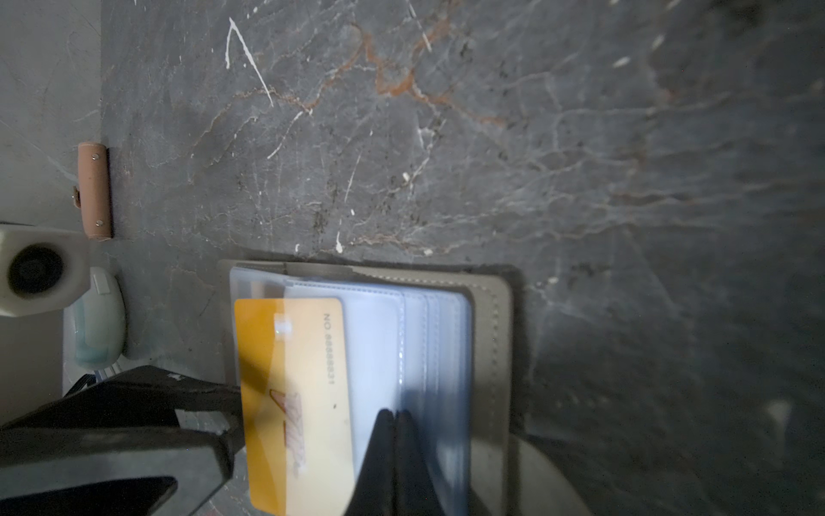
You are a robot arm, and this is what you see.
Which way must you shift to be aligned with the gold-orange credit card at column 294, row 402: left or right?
left
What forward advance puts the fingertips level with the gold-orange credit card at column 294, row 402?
approximately 0.015 meters
